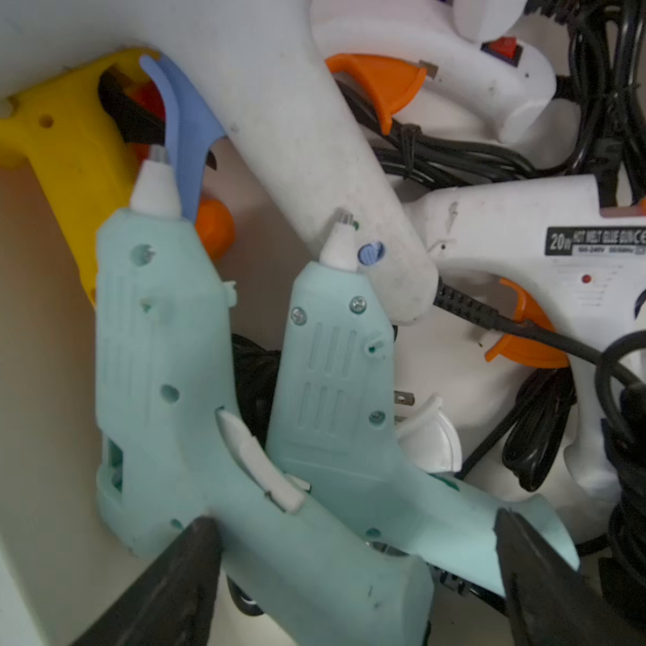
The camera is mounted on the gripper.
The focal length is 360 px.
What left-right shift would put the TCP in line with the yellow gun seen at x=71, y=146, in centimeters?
My estimate is 8.8 centimeters to the left.
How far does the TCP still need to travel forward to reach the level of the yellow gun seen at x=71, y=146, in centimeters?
Looks like 6.5 centimeters.
